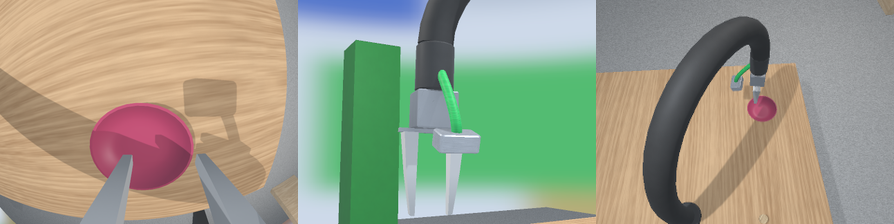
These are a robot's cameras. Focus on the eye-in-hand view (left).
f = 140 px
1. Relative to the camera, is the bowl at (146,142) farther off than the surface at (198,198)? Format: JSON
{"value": false}
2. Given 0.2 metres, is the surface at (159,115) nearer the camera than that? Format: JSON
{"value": true}
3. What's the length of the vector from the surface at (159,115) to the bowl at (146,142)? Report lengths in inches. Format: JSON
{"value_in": 1.7}
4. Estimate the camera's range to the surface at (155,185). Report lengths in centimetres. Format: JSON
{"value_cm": 17.7}
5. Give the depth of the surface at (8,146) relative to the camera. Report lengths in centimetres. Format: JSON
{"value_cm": 18.8}
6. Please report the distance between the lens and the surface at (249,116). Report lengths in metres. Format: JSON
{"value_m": 0.170}
